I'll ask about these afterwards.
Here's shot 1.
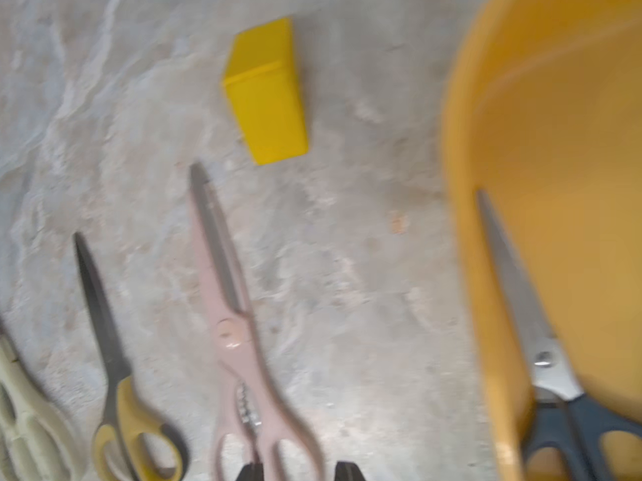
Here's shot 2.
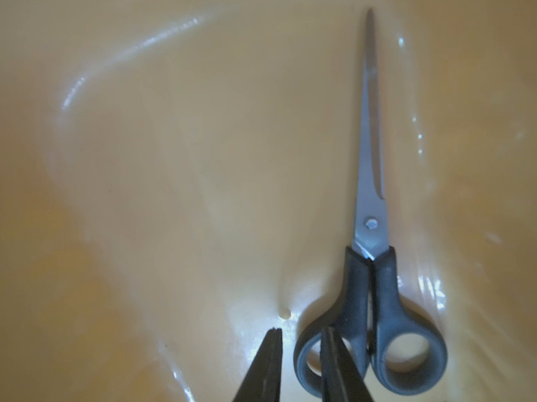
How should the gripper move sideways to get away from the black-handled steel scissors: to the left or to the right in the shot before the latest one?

Left.

